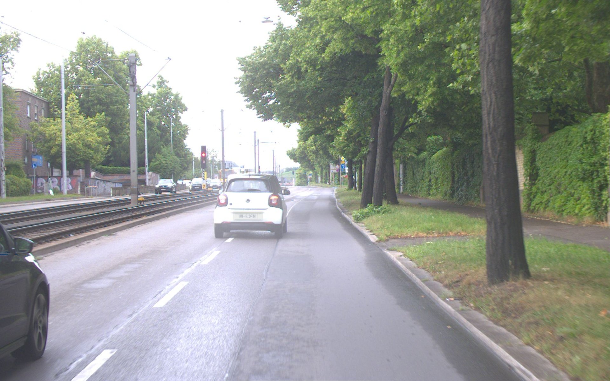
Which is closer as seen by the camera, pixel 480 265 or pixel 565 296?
pixel 565 296

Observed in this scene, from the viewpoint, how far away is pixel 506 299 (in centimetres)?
1139

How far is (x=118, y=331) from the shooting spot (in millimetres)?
10785

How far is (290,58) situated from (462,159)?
38.3 ft

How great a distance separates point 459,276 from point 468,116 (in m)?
27.9

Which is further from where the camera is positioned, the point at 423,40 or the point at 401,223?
the point at 423,40

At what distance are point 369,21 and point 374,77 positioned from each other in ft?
11.1

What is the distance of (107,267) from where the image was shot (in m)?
17.6

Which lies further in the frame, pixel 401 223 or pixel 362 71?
pixel 362 71

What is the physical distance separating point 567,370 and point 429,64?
82.1 feet

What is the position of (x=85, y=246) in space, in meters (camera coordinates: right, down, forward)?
(-4.40, 1.20, 22.10)

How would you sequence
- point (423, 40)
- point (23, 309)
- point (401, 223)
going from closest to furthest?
point (23, 309), point (401, 223), point (423, 40)

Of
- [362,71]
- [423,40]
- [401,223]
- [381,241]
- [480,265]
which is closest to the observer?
[480,265]

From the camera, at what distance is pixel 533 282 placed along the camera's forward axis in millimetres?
11900

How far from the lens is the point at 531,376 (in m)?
7.86

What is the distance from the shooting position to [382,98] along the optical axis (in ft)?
130

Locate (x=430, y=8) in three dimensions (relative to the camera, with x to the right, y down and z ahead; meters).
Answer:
(3.73, -5.22, 32.03)

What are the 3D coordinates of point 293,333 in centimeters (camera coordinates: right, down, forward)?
(-9, 140, 1042)

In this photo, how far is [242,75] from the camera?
44706mm

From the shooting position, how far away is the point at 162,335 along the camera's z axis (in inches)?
408

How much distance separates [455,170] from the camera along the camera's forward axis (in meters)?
54.2

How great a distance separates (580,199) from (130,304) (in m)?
18.9

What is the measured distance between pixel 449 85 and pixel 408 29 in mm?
1945
